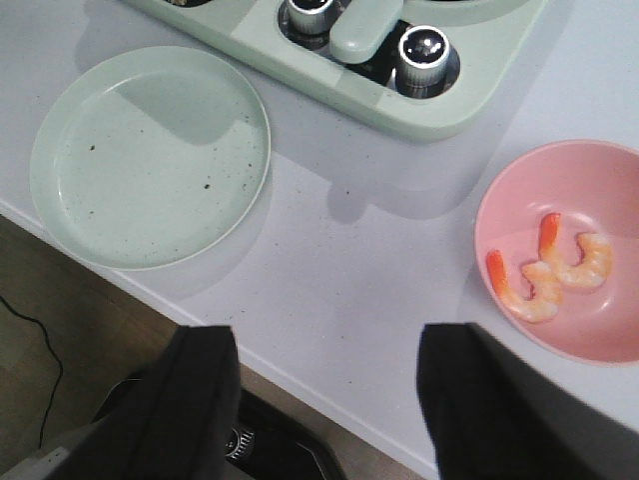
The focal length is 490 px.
Prompt: Depth reading at point [91, 147], in centimeters?
Response: Seen from the camera, point [91, 147] lies at a depth of 39.2 cm.

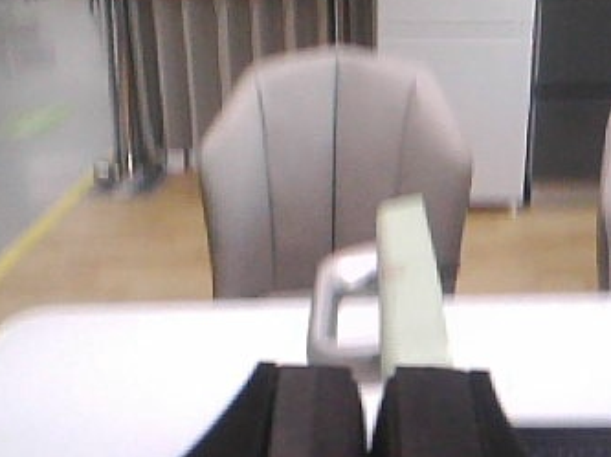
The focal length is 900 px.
Prompt: Depth reading at point [340, 89], in centimeters?
Response: Seen from the camera, point [340, 89] lies at a depth of 151.9 cm.

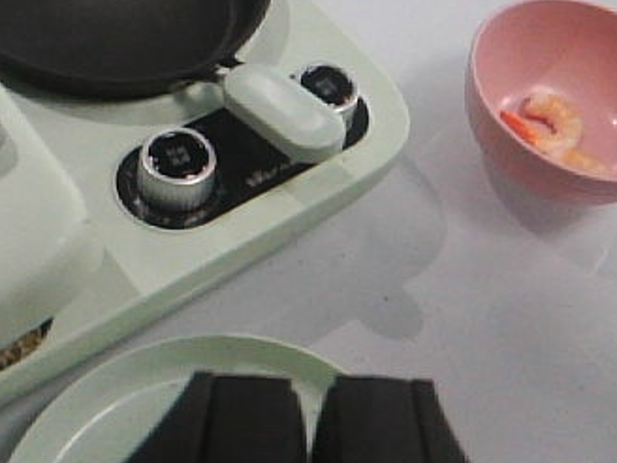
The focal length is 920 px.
Prompt: Depth reading at point [0, 447], in centimeters?
Response: Seen from the camera, point [0, 447] lies at a depth of 39.3 cm.

